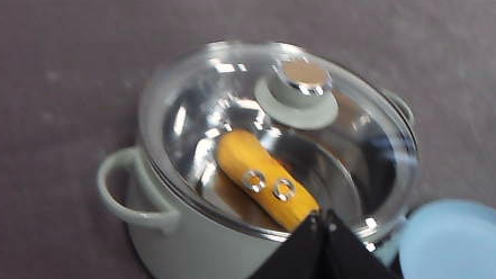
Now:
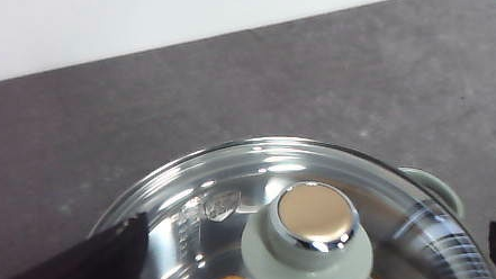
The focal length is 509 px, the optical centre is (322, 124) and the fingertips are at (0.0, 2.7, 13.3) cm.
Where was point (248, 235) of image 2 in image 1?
[261, 87]
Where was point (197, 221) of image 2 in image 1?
[228, 96]
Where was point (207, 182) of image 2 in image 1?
[239, 64]
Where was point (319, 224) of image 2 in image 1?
[306, 79]
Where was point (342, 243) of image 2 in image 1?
[317, 93]
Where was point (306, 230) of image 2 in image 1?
[297, 79]
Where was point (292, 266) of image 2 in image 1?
[284, 103]
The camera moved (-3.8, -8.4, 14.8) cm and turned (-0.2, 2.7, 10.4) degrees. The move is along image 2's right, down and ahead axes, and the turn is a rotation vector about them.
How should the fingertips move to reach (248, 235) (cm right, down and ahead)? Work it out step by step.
Match in image 1: (261, 87)
Lens distortion: small
With the camera's turn undone = (261, 87) rotated by (0.2, -2.7, -10.4) degrees = (231, 99)
Disparity in y = 99 - 235 = -136 px
Pixels from centre = 99 - 124 = -25 px
Depth = (focal length * move down - pixels from centre * move ahead) / disparity = (509 * (-8.4) - (-25) * 14.8) / (-136) = (-4275.6 - (-370)) / (-136) = -3905.6 / (-136) = 28.7 cm
Right of the camera = (x - centre x) * depth / focal length = (248 - 322) * 28.7 / 509 = -4.2 cm
Down from the camera = (y - centre y) * depth / focal length = (235 - 124) * 28.7 / 509 = 6.3 cm
Offset = (right, down, depth) - fingertips = (-4.2, 6.3, 28.7) - (0.0, 2.7, 13.3) = (-4.2, 3.6, 15.4) cm
Between the fingers? no
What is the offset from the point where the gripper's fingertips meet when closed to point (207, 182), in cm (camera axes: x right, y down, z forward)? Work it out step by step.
Match in image 1: (239, 64)
Lens distortion: small
With the camera's turn undone = (239, 64) rotated by (0.2, -2.7, -10.4) degrees = (204, 80)
Disparity in y = 80 - 182 = -102 px
Pixels from centre = 80 - 124 = -44 px
Depth = (focal length * move down - pixels from centre * move ahead) / disparity = (509 * (-8.4) - (-44) * 14.8) / (-102) = (-4275.6 - (-651.2)) / (-102) = -3624.4 / (-102) = 35.5 cm
Right of the camera = (x - centre x) * depth / focal length = (207 - 322) * 35.5 / 509 = -8.0 cm
Down from the camera = (y - centre y) * depth / focal length = (182 - 124) * 35.5 / 509 = 4.0 cm
Offset = (right, down, depth) - fingertips = (-8.0, 4.0, 35.5) - (0.0, 2.7, 13.3) = (-8.0, 1.3, 22.2) cm
Between the fingers? no
